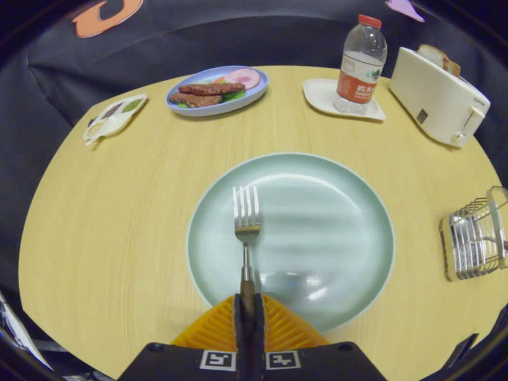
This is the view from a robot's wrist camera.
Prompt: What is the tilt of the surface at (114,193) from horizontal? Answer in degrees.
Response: 0°

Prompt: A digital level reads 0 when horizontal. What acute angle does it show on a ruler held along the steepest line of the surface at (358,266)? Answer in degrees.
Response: 8°

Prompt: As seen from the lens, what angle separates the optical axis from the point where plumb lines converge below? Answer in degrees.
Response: 29°

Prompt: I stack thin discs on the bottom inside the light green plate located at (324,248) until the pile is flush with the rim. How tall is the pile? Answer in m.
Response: 0.022 metres

